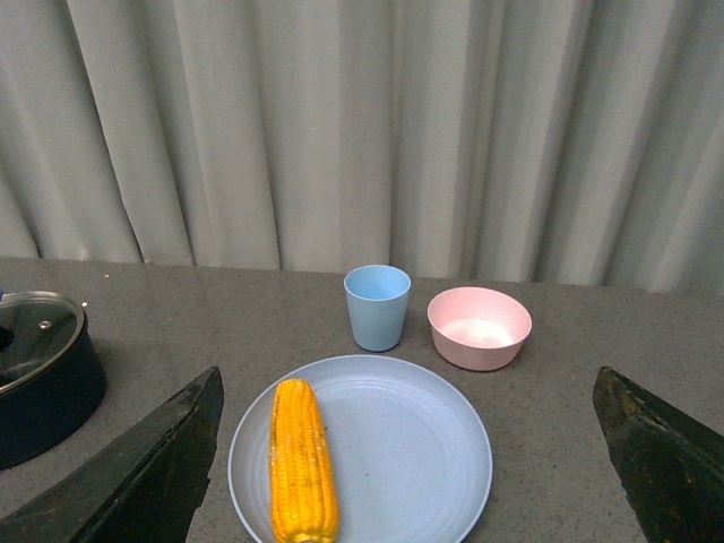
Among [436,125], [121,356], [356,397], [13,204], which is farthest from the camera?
[13,204]

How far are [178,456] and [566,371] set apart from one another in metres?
0.514

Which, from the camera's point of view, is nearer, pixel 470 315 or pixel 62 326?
pixel 62 326

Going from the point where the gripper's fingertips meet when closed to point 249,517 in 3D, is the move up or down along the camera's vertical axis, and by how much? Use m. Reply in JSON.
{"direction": "down", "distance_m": 0.160}

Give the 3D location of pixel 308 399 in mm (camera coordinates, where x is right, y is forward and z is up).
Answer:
(-50, 418, -114)

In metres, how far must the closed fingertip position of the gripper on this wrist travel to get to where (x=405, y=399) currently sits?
0.382

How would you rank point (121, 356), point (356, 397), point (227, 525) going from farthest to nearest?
point (121, 356)
point (356, 397)
point (227, 525)

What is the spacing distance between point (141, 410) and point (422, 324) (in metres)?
0.342

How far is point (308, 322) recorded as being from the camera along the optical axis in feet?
1.946

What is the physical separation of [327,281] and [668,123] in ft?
1.664

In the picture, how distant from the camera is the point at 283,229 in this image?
689mm

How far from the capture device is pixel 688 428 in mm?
77

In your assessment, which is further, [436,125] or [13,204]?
[13,204]

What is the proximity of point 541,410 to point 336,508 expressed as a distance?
0.798ft

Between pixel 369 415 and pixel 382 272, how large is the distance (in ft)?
0.594

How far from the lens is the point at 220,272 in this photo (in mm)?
708

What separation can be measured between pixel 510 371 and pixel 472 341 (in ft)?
0.202

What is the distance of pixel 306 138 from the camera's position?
0.601 meters

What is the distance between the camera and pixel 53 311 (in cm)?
49.6

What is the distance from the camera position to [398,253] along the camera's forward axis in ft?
2.322

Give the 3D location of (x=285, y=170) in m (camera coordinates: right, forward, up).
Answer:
(-0.109, 0.637, 0.151)

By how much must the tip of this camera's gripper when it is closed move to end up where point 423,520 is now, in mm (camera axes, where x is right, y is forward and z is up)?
(41, 257, -173)

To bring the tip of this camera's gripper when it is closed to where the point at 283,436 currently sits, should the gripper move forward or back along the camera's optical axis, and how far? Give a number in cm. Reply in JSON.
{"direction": "forward", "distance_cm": 27.7}

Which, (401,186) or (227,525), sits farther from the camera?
(401,186)

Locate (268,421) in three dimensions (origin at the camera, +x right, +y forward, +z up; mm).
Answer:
(-88, 424, -136)

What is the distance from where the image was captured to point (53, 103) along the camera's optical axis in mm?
597

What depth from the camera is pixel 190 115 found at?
2.003 ft
